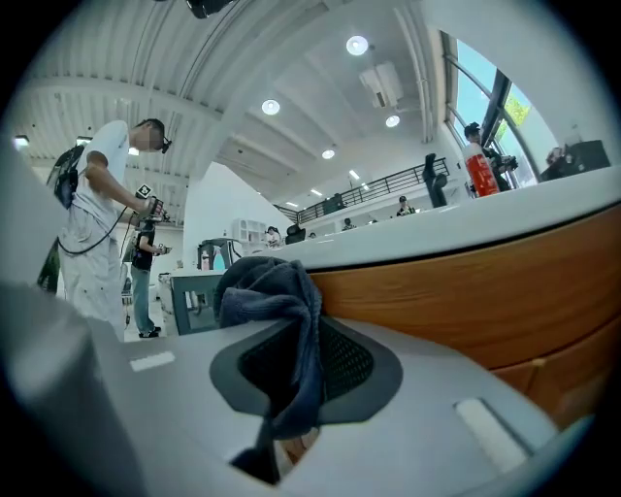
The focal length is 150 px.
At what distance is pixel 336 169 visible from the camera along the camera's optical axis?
23.739 feet

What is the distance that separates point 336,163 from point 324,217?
2999 mm

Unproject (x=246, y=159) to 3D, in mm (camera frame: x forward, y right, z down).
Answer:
(6601, -3350, -4313)

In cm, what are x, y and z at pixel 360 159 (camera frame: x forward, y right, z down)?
(645.7, 237.4, -411.7)

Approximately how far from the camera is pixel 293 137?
5.93 metres

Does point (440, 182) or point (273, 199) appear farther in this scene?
point (273, 199)

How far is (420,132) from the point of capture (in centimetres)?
459.6

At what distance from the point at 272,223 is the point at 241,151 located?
14.468 ft

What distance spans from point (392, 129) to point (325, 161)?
147.72 inches

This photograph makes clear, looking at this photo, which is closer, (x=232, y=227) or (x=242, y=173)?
(x=232, y=227)

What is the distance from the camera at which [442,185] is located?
10.98 inches

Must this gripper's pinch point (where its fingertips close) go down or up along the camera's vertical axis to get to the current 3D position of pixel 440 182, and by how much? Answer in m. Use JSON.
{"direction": "up", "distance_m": 0.205}

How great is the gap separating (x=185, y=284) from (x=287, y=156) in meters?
8.22

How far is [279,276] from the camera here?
9.9 cm

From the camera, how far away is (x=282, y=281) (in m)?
0.10

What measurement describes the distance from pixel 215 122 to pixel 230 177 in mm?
2586

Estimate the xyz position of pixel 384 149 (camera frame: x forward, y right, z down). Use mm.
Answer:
(5711, 3362, -4377)

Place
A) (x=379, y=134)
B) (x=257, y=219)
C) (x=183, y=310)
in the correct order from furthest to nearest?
(x=379, y=134), (x=257, y=219), (x=183, y=310)

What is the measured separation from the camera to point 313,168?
790.4cm

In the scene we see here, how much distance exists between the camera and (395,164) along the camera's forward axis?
5626 millimetres

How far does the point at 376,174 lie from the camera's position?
621.5 centimetres

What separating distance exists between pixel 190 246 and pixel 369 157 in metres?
7.63

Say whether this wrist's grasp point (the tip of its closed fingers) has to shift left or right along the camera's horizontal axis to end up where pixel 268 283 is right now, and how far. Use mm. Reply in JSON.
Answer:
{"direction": "left", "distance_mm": 24}

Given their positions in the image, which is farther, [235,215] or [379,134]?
[379,134]

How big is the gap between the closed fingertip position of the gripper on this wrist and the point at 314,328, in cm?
2.0

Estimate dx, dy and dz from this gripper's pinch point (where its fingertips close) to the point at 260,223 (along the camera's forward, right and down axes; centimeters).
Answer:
(429.9, -159.7, -66.8)

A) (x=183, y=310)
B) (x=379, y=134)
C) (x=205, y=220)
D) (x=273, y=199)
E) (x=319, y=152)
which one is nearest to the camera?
(x=183, y=310)
